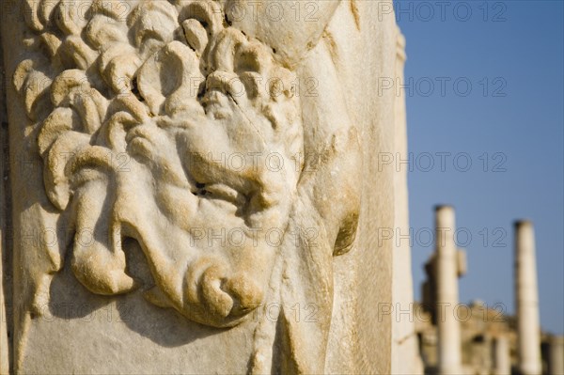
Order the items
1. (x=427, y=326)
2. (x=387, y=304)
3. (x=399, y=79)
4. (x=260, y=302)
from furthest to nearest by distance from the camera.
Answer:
(x=427, y=326) → (x=399, y=79) → (x=387, y=304) → (x=260, y=302)

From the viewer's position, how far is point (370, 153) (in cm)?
302

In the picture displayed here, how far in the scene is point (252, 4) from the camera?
2705 mm

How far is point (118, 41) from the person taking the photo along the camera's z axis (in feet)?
9.09

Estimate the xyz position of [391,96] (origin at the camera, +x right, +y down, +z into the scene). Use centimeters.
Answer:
(38, -32, 337)

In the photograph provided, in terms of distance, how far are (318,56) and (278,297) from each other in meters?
0.69

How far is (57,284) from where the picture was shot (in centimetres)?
271

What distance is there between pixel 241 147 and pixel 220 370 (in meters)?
0.60

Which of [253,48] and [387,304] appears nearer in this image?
[253,48]

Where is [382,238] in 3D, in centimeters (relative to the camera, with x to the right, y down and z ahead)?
(33, 17, 318)

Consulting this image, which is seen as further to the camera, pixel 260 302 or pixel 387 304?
pixel 387 304

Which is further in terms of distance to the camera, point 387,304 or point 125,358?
point 387,304

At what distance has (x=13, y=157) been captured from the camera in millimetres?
2893

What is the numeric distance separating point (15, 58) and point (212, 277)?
1.01 meters

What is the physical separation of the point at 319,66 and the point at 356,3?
0.30 m

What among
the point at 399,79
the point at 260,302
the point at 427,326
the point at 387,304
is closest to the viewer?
the point at 260,302

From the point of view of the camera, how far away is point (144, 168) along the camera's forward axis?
2637 millimetres

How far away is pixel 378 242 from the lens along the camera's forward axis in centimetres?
312

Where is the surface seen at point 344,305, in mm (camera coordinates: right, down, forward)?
(178, 337, 2742)

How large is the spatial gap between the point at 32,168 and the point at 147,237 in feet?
1.56

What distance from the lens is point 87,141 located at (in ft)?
8.89

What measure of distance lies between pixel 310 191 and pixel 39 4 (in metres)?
1.01

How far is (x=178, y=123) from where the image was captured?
2.62 metres
